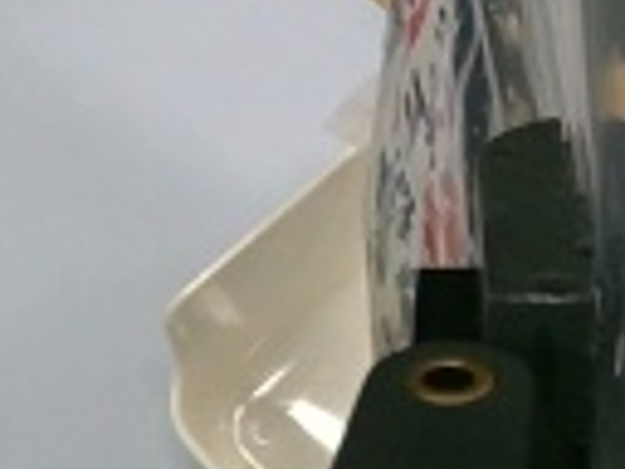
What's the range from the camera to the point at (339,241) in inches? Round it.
approximately 17 in
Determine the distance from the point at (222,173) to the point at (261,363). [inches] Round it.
approximately 4 in
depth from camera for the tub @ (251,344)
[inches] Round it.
approximately 17 in
